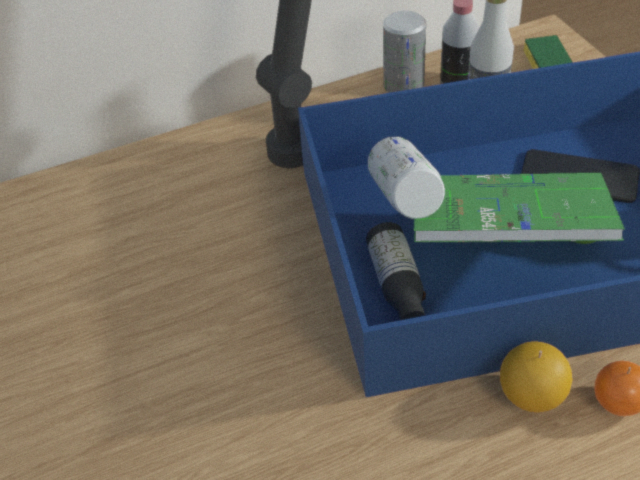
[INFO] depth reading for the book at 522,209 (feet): 3.4
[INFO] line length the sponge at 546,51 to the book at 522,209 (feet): 1.6
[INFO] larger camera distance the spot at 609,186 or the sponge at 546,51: sponge at 546,51
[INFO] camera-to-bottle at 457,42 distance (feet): 4.3
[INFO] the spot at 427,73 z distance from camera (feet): 4.7
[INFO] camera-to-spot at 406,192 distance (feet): 3.3
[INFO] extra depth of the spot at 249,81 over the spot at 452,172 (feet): 0.8
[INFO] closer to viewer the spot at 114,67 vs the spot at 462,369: spot at 462,369
